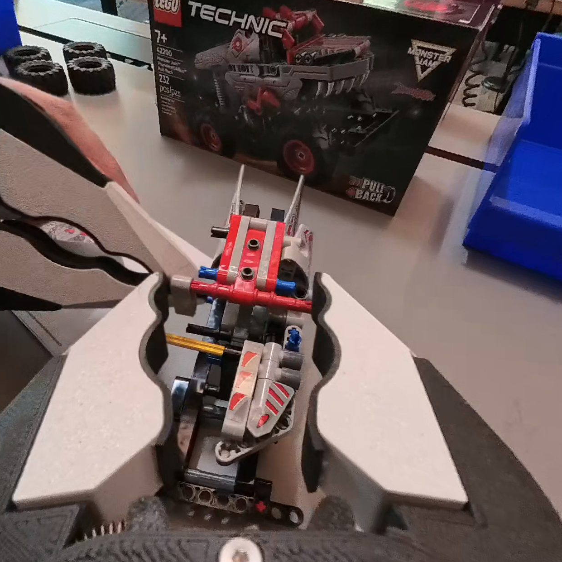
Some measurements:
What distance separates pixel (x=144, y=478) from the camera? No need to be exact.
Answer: 6cm
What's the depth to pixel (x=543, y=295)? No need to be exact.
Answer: 31cm
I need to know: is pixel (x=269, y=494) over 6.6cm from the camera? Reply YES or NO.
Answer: YES
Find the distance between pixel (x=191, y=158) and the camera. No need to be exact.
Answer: 38cm
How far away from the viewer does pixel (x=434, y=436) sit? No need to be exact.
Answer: 7cm
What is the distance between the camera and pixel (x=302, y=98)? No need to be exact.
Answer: 32cm
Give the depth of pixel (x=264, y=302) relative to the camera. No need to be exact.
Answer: 14cm
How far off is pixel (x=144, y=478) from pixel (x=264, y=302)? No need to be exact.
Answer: 9cm
